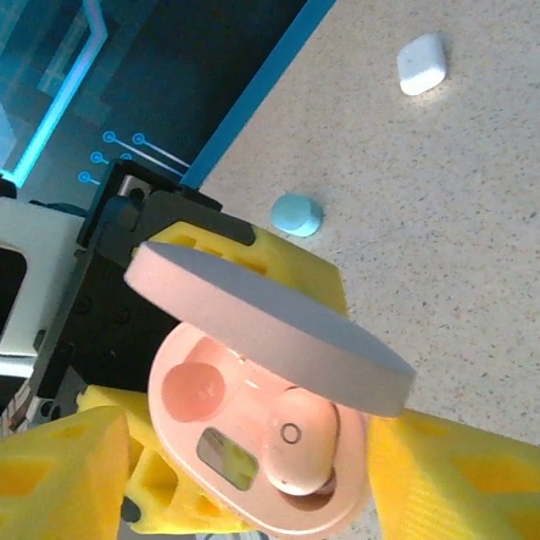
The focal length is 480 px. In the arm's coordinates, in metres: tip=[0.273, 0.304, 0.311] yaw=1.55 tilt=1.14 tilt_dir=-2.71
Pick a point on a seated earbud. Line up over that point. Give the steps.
Seated earbud: at (300, 444)
Where the gripper would land: (271, 433)
Error right in the picture ≈ 0.007 m
Error up in the picture ≈ -0.003 m
Picture right, in the arm's axes = (cos(yaw), sin(yaw)) = (cos(1.55), sin(1.55)) = (0.021, 1.000)
Picture up, in the arm's axes = (-sin(yaw), cos(yaw)) = (-1.000, 0.021)
Move = error right × picture right + error up × picture up = 0.007 × (0.021, 1.000) + (-0.003) × (-1.000, 0.021) = (0.003, 0.007) m
Target = tip + move = (0.273, 0.304) + (0.003, 0.007) = (0.276, 0.311) m
Length of the move = √(0.003² + 0.007²) = 0.008 m
Lined up already (within 0.02 m)? 0.008 < 0.02, so yes
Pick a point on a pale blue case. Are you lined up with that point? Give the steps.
Pale blue case: at (296, 213)
Where the gripper would land: (271, 433)
Error right in the picture ≈ -0.185 m (measured in the arm's xy plane; from this camera angle, the point appears right of the landing spot)
Error up in the picture ≈ 0.263 m
Picture right, in the arm's axes = (cos(yaw), sin(yaw)) = (cos(1.55), sin(1.55)) = (0.021, 1.000)
Picture up, in the arm's axes = (-sin(yaw), cos(yaw)) = (-1.000, 0.021)
Move = error right × picture right + error up × picture up = -0.185 × (0.021, 1.000) + 0.263 × (-1.000, 0.021) = (-0.267, -0.179) m
Target = tip + move = (0.273, 0.304) + (-0.267, -0.179) = (0.006, 0.125) m
Length of the move = √((-0.267)² + (-0.179)²) = 0.321 m
Lined up (within 0.02 m)? 0.321 ≥ 0.02, so no
